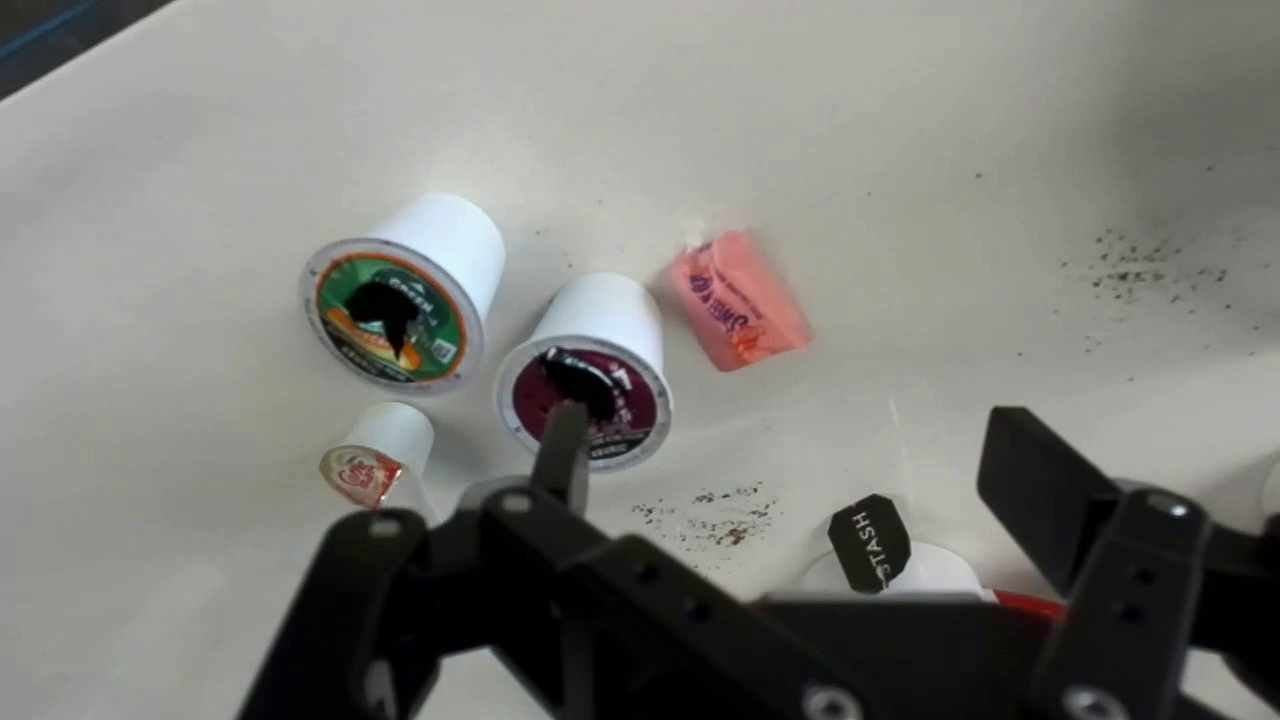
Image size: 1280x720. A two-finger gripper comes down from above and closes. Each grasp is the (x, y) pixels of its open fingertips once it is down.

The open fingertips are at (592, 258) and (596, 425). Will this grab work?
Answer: Yes

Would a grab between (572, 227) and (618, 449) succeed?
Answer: Yes

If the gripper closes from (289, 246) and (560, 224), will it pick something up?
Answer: Yes

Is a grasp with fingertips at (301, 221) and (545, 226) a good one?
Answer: Yes

